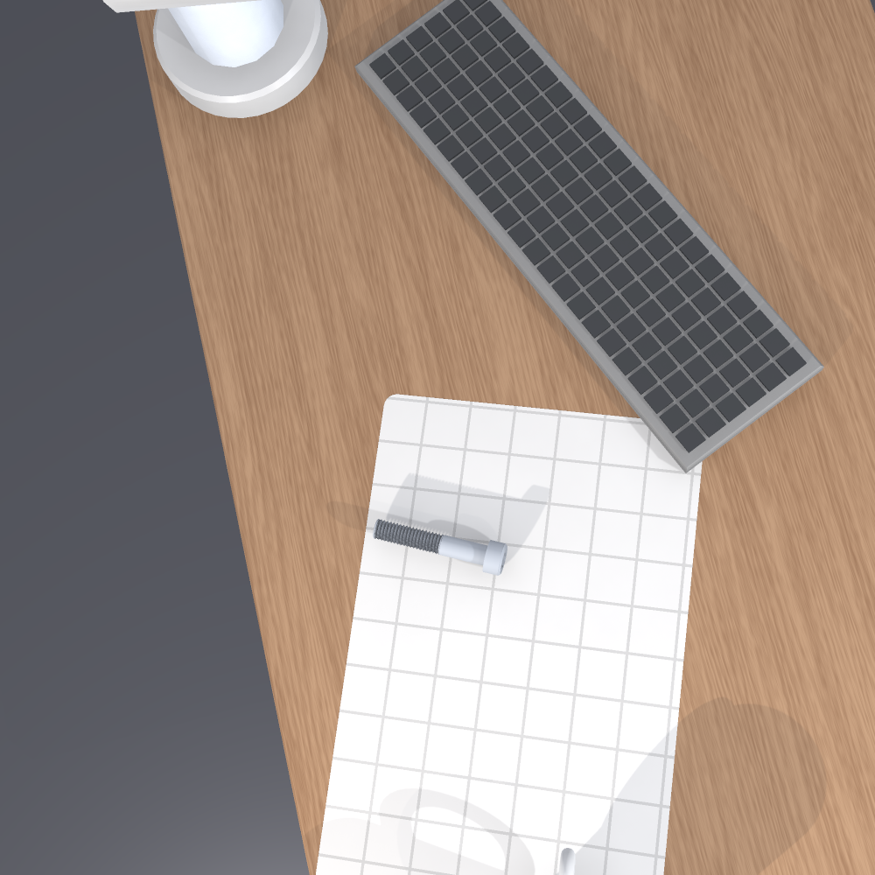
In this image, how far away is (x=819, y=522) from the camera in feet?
3.071

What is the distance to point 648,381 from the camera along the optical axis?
95.8cm

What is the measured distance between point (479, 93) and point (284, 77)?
16.0 cm

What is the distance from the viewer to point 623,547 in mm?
951

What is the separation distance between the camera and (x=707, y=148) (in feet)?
3.313

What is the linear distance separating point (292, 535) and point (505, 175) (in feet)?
1.090

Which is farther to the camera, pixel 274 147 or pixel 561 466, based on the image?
pixel 274 147

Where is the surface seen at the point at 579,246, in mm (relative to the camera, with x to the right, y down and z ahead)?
(111, -150, 991)

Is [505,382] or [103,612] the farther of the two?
[103,612]

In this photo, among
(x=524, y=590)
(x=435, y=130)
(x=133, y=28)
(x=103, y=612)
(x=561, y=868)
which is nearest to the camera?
(x=561, y=868)

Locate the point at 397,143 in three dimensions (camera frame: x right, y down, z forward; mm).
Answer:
(-33, -243, 1046)

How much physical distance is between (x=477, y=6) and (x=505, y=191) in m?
0.166

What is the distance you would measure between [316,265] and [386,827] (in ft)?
1.454

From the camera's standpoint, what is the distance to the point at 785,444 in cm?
95.1

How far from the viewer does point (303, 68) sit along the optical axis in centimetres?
104.1

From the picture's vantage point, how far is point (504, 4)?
104.4 centimetres

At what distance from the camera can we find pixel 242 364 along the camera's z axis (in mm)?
1022
